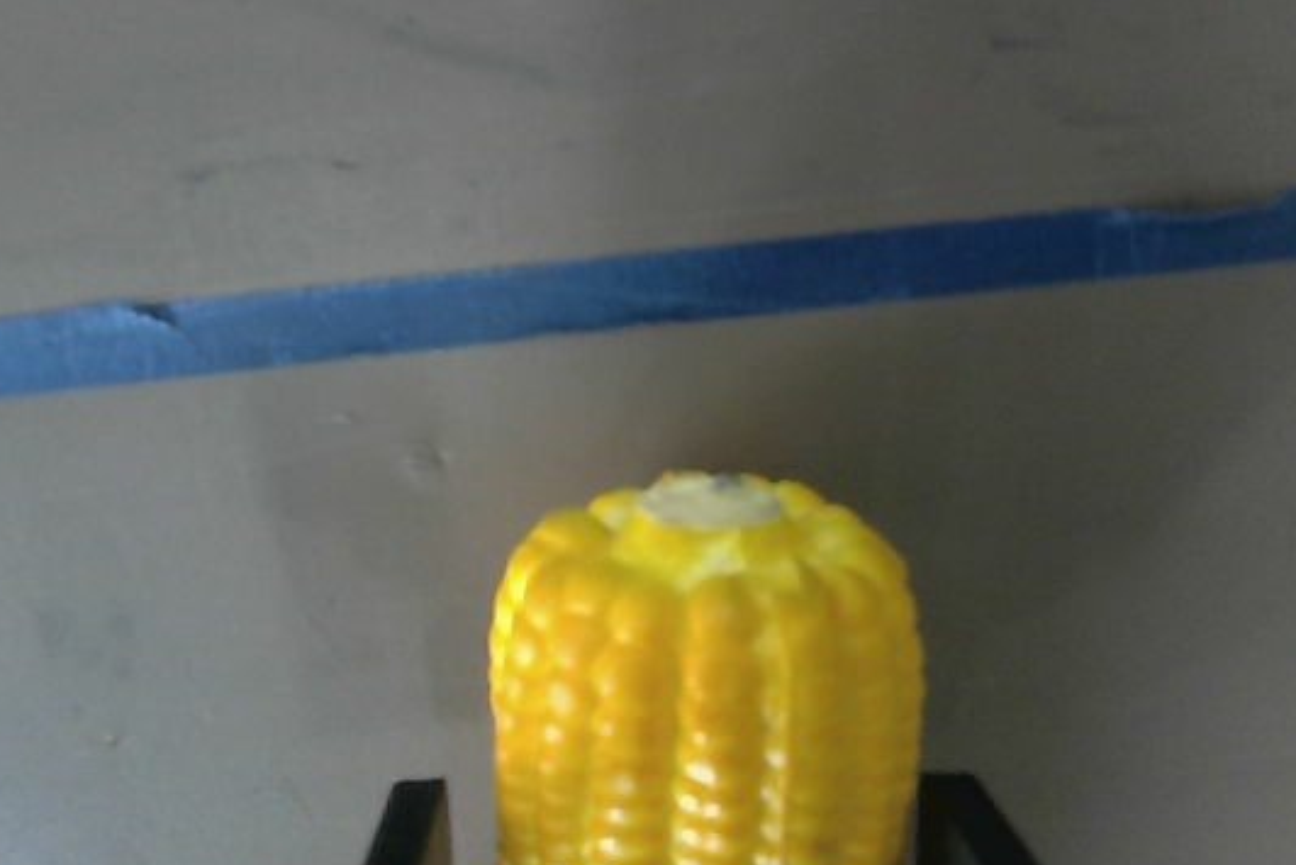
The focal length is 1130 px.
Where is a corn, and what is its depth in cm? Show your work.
Pixel: (707, 649)
Edges: (495, 740), (917, 740)
Size in pixels = 917 - 495 = 422 px
True size: about 4.8 cm
Distance = focal length * true size / size in pixels = 1130 * 4.8 / 422 = 12.9 cm
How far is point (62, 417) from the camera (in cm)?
15.1
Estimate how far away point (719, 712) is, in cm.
11.7
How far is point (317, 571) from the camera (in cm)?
16.0
